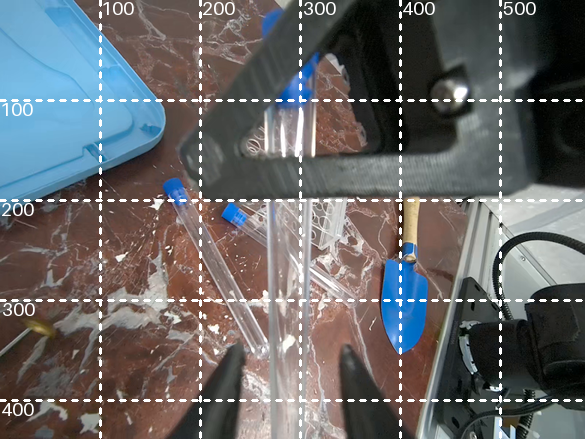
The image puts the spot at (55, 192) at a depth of eighteen centimetres.
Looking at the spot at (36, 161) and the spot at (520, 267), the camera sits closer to the spot at (36, 161).
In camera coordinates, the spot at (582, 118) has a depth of five centimetres.
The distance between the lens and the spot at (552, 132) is five centimetres.
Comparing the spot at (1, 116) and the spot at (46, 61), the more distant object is the spot at (46, 61).
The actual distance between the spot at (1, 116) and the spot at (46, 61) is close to seven centimetres.
